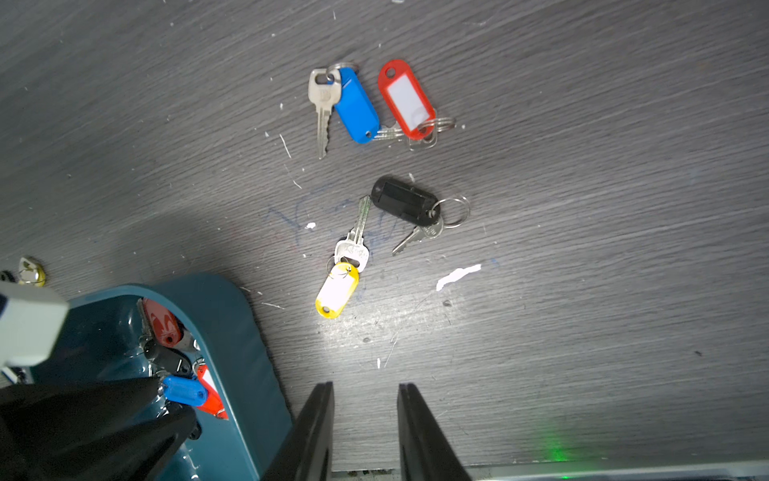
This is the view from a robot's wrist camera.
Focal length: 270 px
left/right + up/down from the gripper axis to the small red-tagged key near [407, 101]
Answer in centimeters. The sideways and vertical offset from the gripper's axis to the small red-tagged key near [407, 101] is 2.0 cm to the right and 8.6 cm up.
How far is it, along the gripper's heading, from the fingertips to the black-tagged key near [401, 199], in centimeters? 11.4 cm.
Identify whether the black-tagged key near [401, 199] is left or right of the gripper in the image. Right, that's it.
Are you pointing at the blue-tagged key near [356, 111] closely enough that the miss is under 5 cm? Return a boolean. False
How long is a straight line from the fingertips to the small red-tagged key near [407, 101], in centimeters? Around 15.3 cm to the small red-tagged key near [407, 101].
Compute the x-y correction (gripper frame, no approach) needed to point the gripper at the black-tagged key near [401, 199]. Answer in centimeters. In the gripper's frame, pointing the fingers straight at the black-tagged key near [401, 199] calls for a shift of 1.8 cm to the right and 3.0 cm up.
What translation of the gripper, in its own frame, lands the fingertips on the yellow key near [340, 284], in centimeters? The hand-frame displacement from the fingertips to the yellow key near [340, 284] is 2.6 cm to the left, 3.2 cm down and 10.9 cm forward.
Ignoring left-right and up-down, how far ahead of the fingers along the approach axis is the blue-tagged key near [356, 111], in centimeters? 12.8 cm or so.
